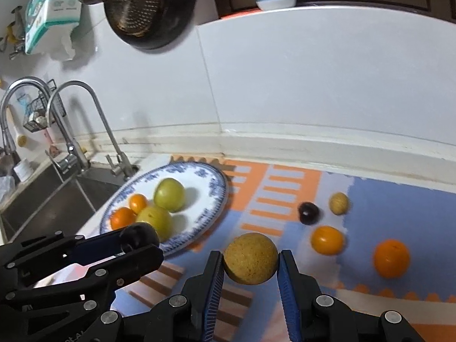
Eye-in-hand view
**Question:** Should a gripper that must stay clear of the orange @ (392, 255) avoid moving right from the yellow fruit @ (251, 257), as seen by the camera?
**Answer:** yes

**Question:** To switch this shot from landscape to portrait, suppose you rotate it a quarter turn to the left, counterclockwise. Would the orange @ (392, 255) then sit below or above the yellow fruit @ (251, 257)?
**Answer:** above

